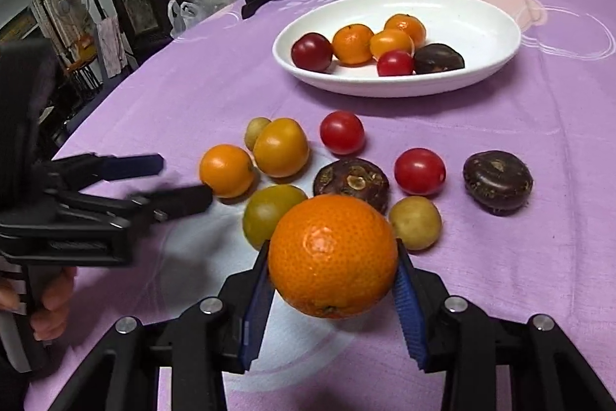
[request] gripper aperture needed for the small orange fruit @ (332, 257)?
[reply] Around 4.2 cm, I'd say.
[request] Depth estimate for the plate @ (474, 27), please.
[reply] 29.4 cm, roughly.
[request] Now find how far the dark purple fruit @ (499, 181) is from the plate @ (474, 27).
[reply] Approximately 23.7 cm.
